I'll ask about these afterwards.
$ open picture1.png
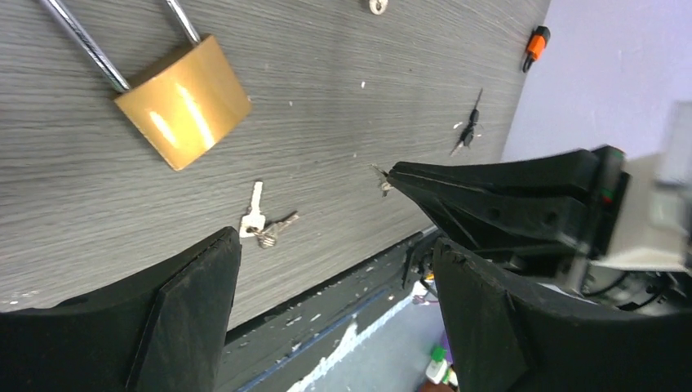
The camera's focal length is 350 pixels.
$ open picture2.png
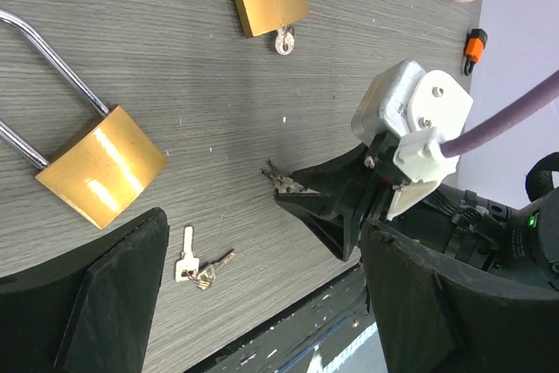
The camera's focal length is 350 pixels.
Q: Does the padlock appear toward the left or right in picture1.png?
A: Left.
